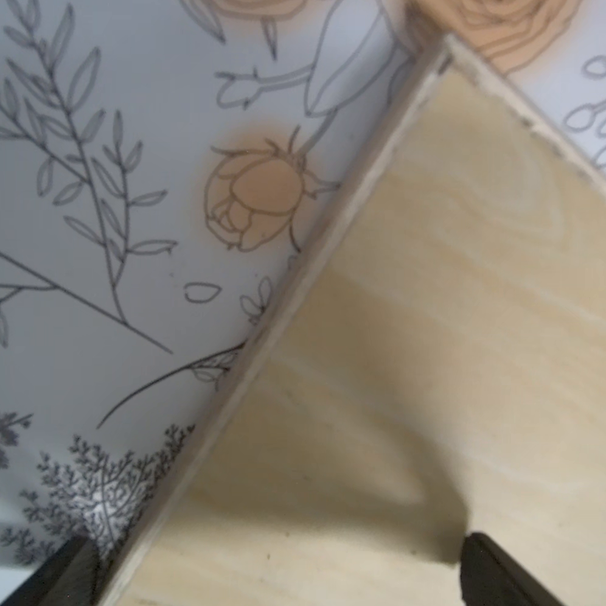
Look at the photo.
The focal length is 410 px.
Across and up/down, how far is the plywood board @ <501, 371> from where the TCP is pointing, in cm? No need to be exact. Use a full sentence.
The horizontal and vertical correction to target the plywood board @ <501, 371> is 5cm to the right and 4cm up.
